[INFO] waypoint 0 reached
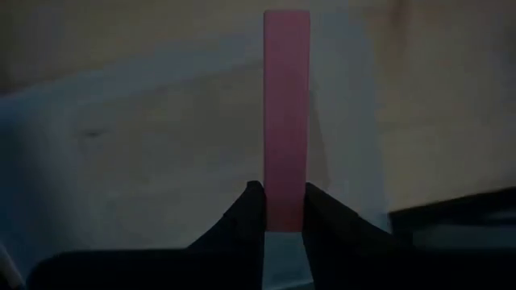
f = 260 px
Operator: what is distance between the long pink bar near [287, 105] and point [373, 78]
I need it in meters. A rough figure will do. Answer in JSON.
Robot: {"result_m": 0.13}
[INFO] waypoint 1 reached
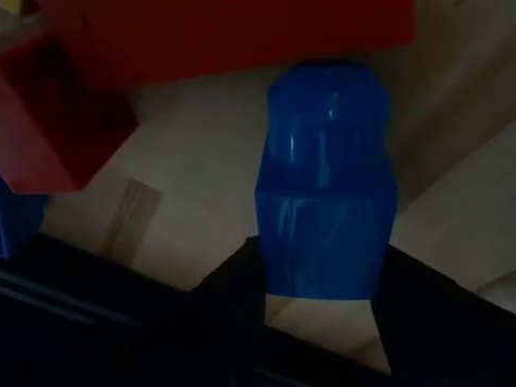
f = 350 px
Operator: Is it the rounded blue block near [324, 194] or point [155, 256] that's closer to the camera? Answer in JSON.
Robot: {"result": "rounded blue block near [324, 194]"}
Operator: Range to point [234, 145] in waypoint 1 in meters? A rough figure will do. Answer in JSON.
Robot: {"result_m": 0.11}
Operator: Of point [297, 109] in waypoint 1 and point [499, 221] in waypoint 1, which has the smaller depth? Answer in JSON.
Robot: {"result": "point [297, 109] in waypoint 1"}
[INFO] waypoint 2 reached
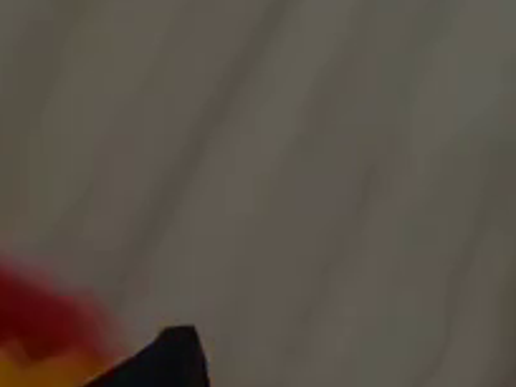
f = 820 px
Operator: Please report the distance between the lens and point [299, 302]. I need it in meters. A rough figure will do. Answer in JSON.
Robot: {"result_m": 0.26}
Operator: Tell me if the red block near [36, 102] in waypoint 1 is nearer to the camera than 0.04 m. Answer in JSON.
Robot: {"result": false}
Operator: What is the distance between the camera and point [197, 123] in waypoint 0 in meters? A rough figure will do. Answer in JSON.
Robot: {"result_m": 0.19}
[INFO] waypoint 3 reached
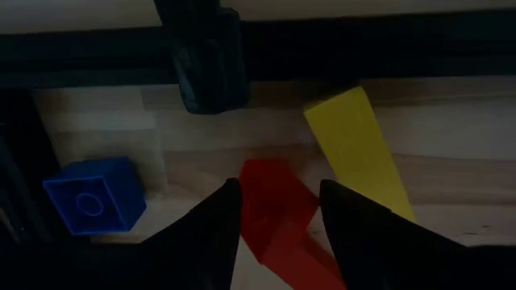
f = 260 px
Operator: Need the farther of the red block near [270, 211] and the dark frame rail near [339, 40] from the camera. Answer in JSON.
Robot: {"result": "red block"}
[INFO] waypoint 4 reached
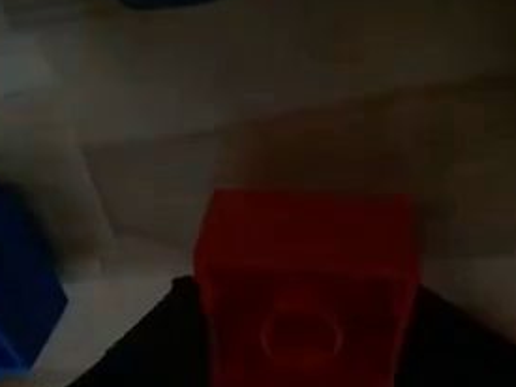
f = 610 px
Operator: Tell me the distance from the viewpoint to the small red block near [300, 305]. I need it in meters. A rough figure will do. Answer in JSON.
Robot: {"result_m": 0.09}
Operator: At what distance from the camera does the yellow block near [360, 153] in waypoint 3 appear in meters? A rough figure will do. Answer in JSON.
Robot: {"result_m": 0.11}
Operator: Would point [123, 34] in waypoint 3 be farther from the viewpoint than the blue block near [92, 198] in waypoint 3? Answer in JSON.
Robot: {"result": false}
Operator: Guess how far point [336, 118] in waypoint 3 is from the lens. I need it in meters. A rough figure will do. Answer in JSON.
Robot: {"result_m": 0.10}
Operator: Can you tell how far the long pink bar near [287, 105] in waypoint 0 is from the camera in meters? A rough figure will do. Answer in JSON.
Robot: {"result_m": 0.09}
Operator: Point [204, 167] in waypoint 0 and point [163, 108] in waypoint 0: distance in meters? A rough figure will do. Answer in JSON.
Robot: {"result_m": 0.05}
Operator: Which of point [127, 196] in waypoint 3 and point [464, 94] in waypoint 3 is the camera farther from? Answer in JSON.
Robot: {"result": "point [127, 196] in waypoint 3"}
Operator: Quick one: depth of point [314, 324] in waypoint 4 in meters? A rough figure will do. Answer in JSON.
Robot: {"result_m": 0.09}
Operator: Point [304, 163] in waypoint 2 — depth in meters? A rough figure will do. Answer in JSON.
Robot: {"result_m": 0.28}
